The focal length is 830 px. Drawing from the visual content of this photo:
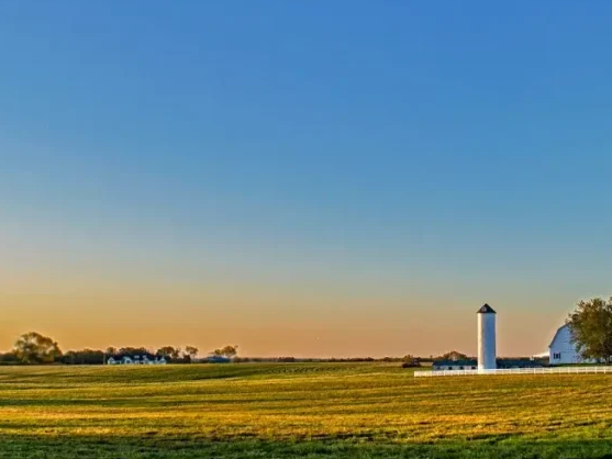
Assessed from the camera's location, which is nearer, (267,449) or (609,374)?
(267,449)

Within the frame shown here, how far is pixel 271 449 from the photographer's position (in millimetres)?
15496

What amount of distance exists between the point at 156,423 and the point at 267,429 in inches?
179

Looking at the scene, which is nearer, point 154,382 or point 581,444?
point 581,444

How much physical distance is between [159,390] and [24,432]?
31738 mm

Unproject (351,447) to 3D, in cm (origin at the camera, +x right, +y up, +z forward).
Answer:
(85, -410, 1549)

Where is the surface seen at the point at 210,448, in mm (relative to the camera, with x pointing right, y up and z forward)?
(-1783, -4140, 15866)

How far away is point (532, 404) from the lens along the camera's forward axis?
29985 mm

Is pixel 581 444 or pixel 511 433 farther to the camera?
pixel 511 433

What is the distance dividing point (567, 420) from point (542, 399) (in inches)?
527

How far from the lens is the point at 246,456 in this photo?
14.5 meters

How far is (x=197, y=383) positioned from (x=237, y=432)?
4310 centimetres

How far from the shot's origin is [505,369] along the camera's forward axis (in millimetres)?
71008

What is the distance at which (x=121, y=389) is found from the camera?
173ft

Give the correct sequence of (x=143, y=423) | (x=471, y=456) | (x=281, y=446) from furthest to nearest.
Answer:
(x=143, y=423), (x=281, y=446), (x=471, y=456)

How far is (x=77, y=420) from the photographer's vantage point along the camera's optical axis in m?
24.9

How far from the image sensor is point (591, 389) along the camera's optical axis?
40.8 meters

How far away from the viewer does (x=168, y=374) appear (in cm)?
7594

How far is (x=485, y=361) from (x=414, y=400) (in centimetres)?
3865

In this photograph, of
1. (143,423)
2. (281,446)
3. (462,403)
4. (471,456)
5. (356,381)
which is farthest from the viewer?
(356,381)

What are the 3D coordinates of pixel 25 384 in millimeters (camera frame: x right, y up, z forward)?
(-19699, -11052, 61205)

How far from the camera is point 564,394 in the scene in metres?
36.6

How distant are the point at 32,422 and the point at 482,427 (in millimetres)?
12517
